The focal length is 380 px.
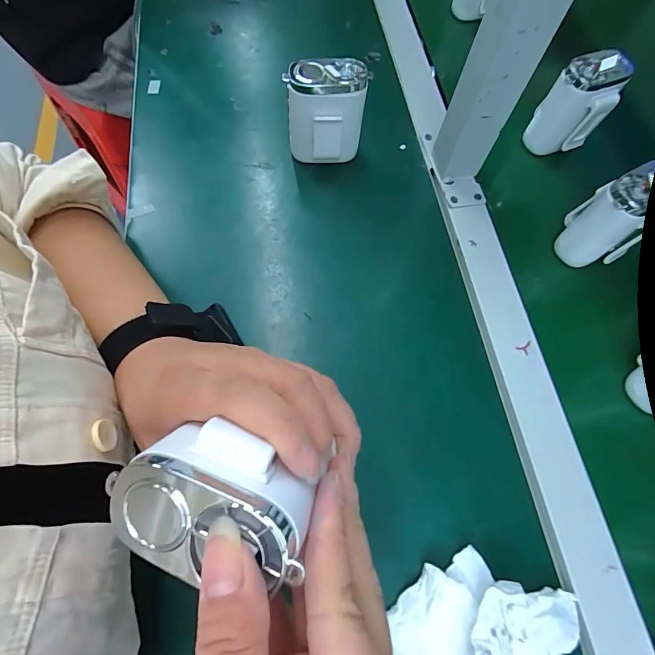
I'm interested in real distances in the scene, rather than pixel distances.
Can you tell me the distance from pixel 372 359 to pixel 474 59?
9.88 inches

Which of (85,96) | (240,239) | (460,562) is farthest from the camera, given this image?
(85,96)

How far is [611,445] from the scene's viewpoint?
35.7 centimetres

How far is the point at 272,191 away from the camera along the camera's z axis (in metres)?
0.370

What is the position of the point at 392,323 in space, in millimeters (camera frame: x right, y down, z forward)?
(56, -4, 326)

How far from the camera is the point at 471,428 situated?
30.3 centimetres

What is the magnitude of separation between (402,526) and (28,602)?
22.8 cm

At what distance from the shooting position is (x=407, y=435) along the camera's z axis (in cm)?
31.1

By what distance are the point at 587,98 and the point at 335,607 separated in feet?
1.450

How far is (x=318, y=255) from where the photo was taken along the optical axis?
347 mm

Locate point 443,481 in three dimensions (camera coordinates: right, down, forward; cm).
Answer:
(9.0, 12.0, 29.6)

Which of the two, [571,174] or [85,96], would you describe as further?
[85,96]

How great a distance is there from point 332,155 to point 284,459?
0.311m

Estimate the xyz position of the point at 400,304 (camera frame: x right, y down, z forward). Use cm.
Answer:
(6.3, -2.0, 33.1)

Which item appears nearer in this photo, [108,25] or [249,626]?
[249,626]

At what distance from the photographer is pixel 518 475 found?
0.283m

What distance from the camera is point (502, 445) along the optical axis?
29.2cm

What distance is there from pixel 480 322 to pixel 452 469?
4.86 inches

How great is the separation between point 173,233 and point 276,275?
0.106 meters

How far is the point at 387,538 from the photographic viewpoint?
282 mm

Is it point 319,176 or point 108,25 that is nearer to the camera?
point 319,176

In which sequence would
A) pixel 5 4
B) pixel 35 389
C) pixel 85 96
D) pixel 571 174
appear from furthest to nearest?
pixel 85 96 > pixel 5 4 > pixel 571 174 > pixel 35 389

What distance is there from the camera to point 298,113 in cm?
33.6
